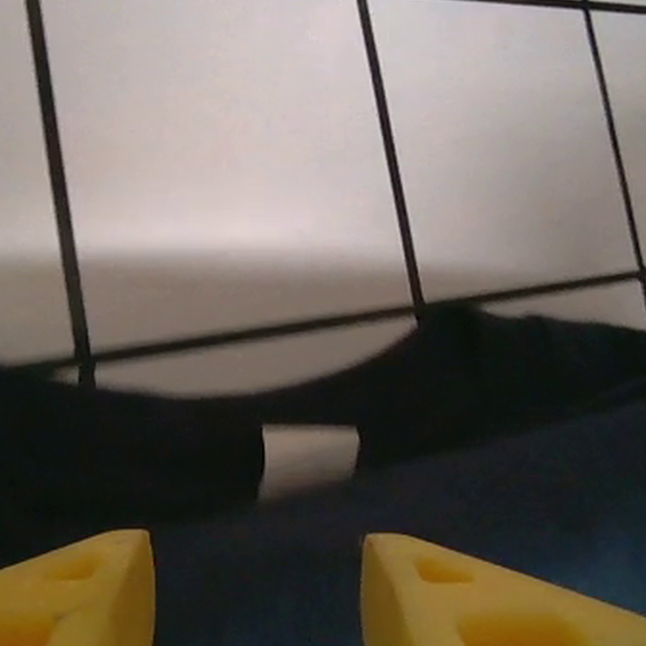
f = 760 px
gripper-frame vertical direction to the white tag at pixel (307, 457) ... Down
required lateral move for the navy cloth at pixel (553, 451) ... Right
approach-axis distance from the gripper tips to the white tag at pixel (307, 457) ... 8.6 cm
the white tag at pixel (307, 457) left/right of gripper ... Right
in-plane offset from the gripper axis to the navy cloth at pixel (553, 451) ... 7.2 cm to the right / 4.2 cm down
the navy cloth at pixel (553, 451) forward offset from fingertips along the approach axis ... 7.7 cm
